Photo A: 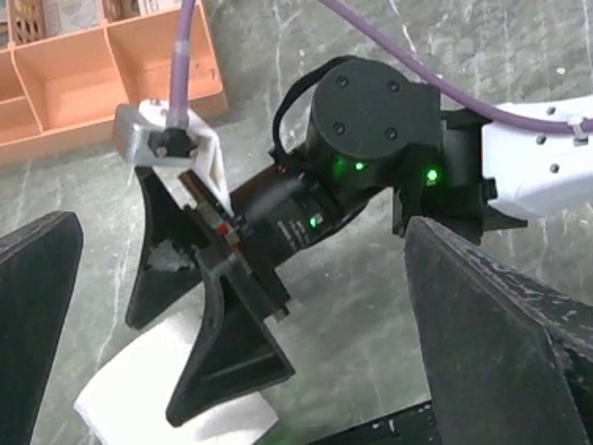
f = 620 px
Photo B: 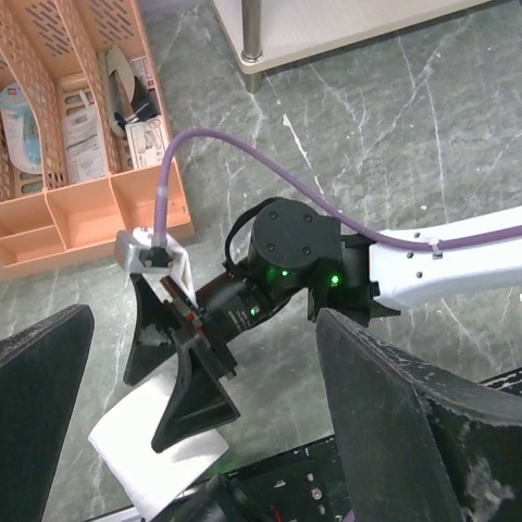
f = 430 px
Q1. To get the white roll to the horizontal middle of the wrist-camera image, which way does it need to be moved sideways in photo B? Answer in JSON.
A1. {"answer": "right"}

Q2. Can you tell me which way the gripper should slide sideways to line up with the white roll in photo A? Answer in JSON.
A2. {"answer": "left"}

